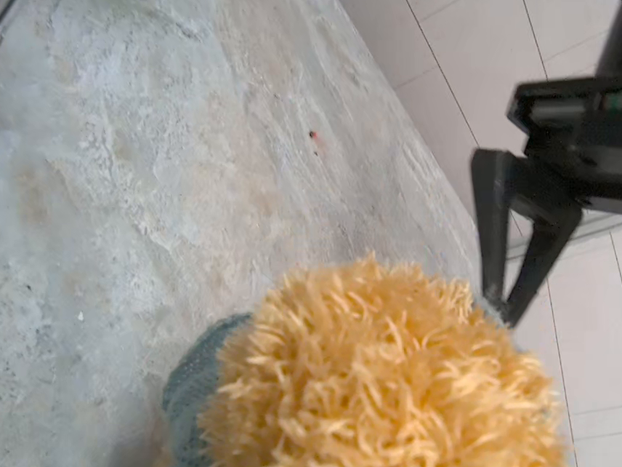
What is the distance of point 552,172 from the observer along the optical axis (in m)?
0.210

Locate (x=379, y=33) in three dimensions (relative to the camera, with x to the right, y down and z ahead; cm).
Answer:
(9.2, -22.5, 64.2)

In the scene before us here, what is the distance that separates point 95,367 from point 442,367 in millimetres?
184

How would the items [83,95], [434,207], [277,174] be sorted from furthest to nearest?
[434,207] > [277,174] > [83,95]

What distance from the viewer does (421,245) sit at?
0.540 meters

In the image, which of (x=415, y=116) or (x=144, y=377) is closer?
(x=144, y=377)

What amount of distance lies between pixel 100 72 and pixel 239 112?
92mm

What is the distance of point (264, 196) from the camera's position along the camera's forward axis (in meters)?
0.342

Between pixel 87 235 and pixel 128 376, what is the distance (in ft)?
0.193

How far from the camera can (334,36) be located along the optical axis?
0.510 meters

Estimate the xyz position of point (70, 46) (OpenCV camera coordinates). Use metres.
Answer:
(-0.102, -0.075, 0.266)

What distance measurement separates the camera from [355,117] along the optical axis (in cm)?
49.7

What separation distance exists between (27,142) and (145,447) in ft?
0.409

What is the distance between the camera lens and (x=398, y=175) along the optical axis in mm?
542

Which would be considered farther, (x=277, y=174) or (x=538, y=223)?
(x=277, y=174)

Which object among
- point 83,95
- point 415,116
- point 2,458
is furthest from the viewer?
point 415,116

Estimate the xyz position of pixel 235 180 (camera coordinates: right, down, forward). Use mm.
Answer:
(-41, -27, 325)

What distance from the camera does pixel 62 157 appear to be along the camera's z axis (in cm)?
24.3

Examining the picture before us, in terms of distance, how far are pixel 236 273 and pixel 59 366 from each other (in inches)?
4.26

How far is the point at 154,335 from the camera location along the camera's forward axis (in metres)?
0.245

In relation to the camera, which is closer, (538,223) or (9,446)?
(9,446)

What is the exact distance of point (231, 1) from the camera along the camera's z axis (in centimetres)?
38.3

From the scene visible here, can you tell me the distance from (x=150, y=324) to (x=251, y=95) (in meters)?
0.179
